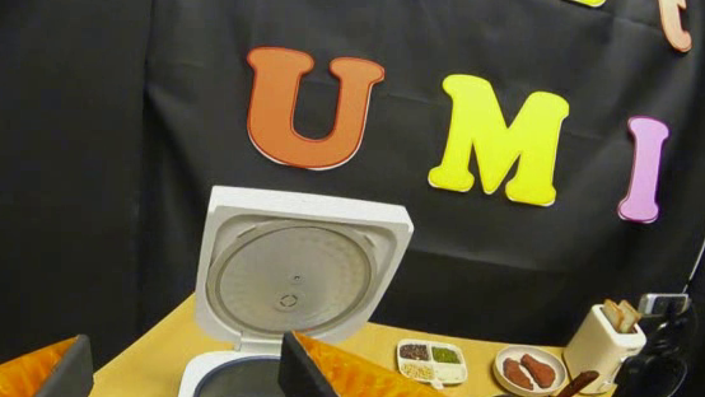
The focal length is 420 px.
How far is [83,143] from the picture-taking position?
27.81 inches

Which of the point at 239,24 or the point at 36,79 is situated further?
the point at 239,24

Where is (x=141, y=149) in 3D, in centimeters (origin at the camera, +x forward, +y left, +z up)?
(86.5, 49.9, 13.2)

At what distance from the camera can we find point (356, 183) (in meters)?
0.91

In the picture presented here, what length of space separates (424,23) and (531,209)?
53.8 centimetres

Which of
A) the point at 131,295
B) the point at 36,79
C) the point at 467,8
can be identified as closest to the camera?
the point at 36,79

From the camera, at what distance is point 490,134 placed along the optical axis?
89.3cm

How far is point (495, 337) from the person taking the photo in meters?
0.98

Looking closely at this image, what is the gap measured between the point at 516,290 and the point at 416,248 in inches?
12.30

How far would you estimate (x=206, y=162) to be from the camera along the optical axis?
34.94 inches

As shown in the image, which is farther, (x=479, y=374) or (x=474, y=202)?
(x=474, y=202)

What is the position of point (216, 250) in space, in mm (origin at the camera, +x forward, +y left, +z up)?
(400, 138, -62)

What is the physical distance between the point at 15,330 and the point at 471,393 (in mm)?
952

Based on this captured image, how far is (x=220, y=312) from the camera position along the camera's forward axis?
0.45 metres

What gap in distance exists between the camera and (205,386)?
391mm

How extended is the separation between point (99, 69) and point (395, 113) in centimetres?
66.1

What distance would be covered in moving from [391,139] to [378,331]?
0.46 meters

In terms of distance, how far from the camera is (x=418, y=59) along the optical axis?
2.821 ft

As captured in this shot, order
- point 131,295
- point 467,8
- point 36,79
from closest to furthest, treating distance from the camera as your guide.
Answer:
1. point 36,79
2. point 467,8
3. point 131,295

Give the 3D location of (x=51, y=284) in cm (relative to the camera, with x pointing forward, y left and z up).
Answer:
(69.8, 64.3, -24.0)

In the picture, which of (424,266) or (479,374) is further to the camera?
(424,266)

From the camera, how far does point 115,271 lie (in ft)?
2.85

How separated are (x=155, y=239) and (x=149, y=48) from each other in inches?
21.83
